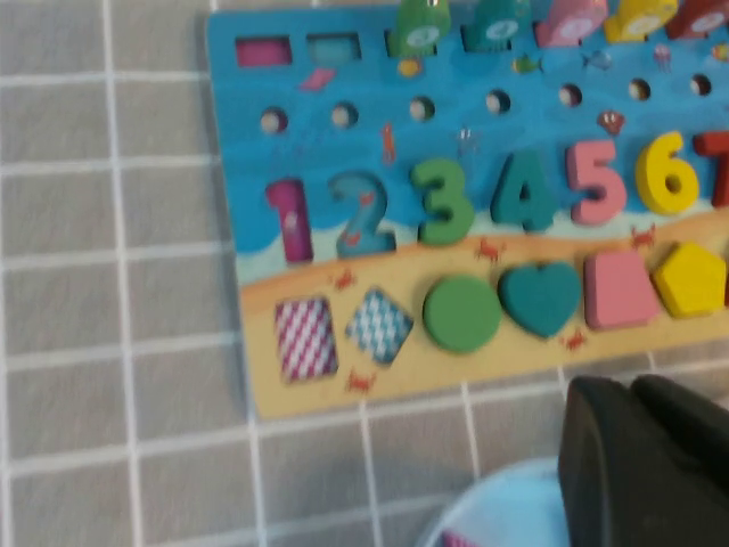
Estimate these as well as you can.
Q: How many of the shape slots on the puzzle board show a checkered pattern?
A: Two shape slots show a checkered pattern.
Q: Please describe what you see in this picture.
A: A colorful puzzle board with number and shape pieces, some of them missing, lies on a grey surface with a grid of white lines, with part of a light blue bowl and a dark gripper at the lower right.
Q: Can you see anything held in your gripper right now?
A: No, I can't see anything held in my gripper.
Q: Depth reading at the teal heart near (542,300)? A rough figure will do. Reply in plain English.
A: It's 0.31 metres away.
